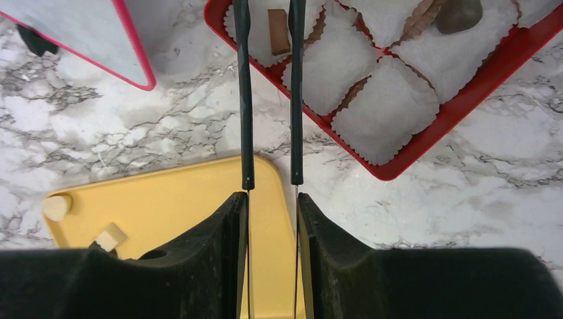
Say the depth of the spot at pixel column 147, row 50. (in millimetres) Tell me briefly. The distance between the lens and the spot at pixel column 147, row 50 is 290 millimetres.
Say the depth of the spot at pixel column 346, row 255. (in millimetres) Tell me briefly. The distance between the lens and the spot at pixel column 346, row 255 is 69 millimetres.
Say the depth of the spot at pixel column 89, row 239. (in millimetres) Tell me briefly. The distance between the lens and the spot at pixel column 89, row 239 is 369 millimetres.
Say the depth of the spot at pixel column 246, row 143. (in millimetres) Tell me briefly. The distance between the lens and the spot at pixel column 246, row 143 is 139 millimetres.
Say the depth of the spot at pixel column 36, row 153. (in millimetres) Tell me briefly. The distance between the lens and the spot at pixel column 36, row 153 is 346 millimetres.
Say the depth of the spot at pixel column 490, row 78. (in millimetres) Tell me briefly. The distance between the lens and the spot at pixel column 490, row 78 is 213 millimetres.
